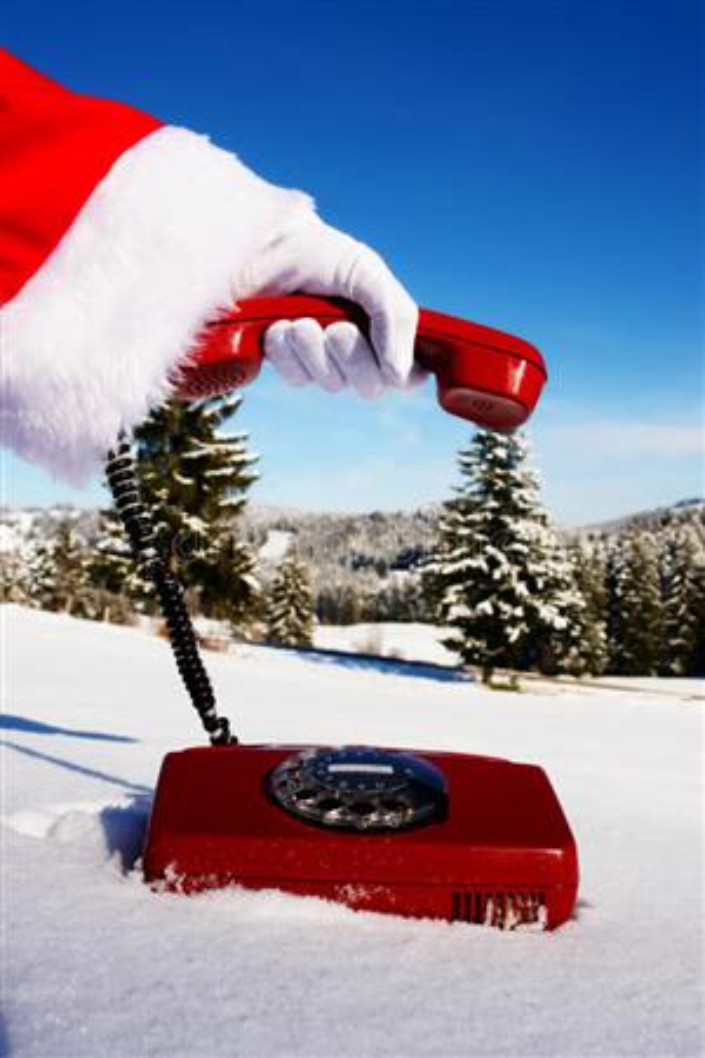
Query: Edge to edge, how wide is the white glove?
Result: 10.4cm
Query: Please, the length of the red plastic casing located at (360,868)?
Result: 20.5cm
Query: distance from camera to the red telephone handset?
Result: 67.7cm
